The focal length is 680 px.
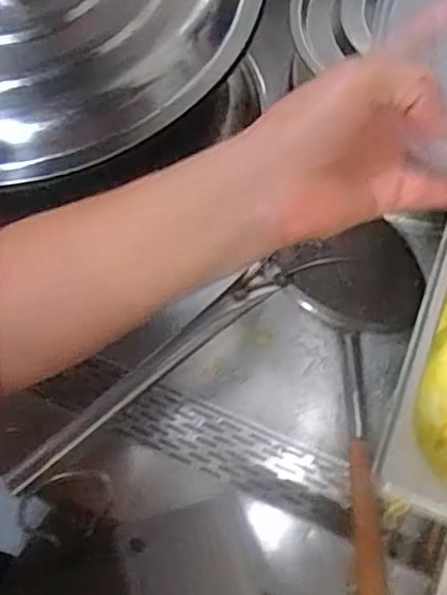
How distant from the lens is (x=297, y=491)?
0.57 meters

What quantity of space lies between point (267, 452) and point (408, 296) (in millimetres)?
174

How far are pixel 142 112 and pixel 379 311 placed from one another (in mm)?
249

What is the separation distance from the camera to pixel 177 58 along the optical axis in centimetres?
54.2

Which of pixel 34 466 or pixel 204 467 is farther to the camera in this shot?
pixel 204 467

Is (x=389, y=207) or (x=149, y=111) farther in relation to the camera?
(x=149, y=111)

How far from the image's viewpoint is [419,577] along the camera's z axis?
0.50 metres

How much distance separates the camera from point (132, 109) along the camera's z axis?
0.53m

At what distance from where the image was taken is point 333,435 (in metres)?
0.61

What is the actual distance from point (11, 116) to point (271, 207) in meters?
0.29

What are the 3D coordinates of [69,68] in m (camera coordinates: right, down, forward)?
(-0.119, -0.176, 0.519)

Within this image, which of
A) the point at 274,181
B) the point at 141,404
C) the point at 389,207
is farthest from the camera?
the point at 141,404

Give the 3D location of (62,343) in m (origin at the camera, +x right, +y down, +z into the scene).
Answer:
(-0.084, 0.024, 0.349)

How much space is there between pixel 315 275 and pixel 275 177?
259 millimetres

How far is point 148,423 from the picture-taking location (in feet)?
1.95

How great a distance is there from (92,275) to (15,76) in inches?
10.37

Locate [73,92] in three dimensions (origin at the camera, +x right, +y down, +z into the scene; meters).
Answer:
(-0.116, -0.158, 0.519)

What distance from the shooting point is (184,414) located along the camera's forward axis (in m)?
0.59

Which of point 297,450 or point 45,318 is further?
point 297,450

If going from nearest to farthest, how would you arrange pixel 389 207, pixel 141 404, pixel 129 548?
pixel 389 207 → pixel 129 548 → pixel 141 404

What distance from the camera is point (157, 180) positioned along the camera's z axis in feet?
1.06

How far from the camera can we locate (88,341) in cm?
35.1

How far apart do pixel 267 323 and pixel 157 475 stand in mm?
164
